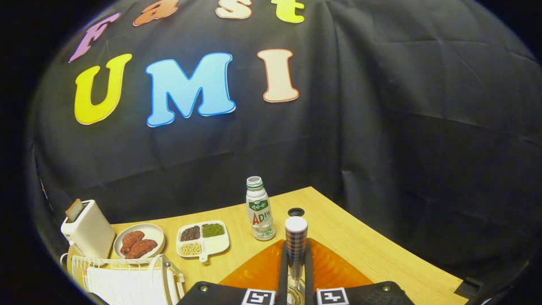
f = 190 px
Query: Is it the plate near (149, 233) or the point at (200, 138) that's closer to the camera?
[A] the point at (200, 138) [B] the plate near (149, 233)
Result: [B] the plate near (149, 233)
Query: Estimate the distance from the camera to the bottle near (259, 209).
[A] 4.3 inches [B] 10.3 inches [C] 6.7 inches [D] 16.0 inches
Result: [D] 16.0 inches
Query: Could you tell me how far apart the point at (383, 239) and the plate near (149, 233) really are?
[A] 11.6 inches [B] 17.8 inches [C] 27.4 inches [D] 7.6 inches
Result: [C] 27.4 inches
Query: What is the true 3D distance from the bottle near (259, 209) to the divided tray near (204, 239)?
[A] 8.0 inches [B] 5.3 inches [C] 2.3 inches [D] 3.5 inches
Result: [A] 8.0 inches
Query: How far is the divided tray near (204, 239) from me, looking through this camera?
[A] 17.2 inches [B] 11.5 inches [C] 7.7 inches [D] 25.5 inches
Result: [A] 17.2 inches
